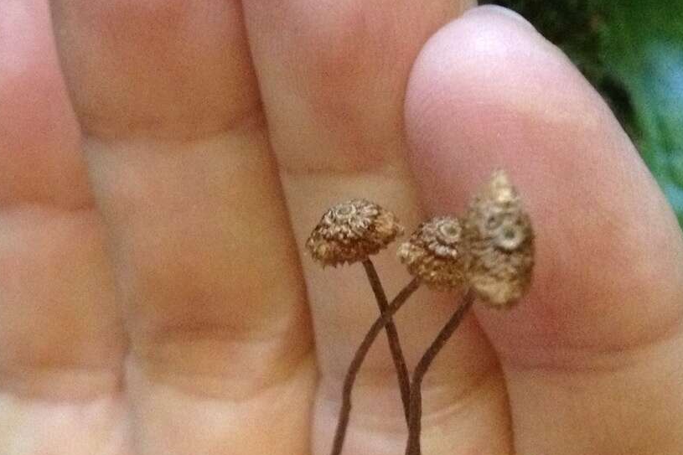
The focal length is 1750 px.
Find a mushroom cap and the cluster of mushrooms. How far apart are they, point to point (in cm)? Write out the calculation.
Mushroom cap: at (499, 244), depth ≈ 13.3 cm
Cluster of mushrooms: at (431, 264), depth ≈ 13.8 cm
Difference across the image ≈ 0.5 cm
Depth difference = 13.8 − 13.3 = 0.5 cm
Total distance = √(difference across the image² + depth difference²) = √(0.5² + 0.5²) = 0.7 cm
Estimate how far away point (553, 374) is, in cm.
16.1
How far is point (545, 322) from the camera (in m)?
0.156
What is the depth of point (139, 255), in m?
0.185
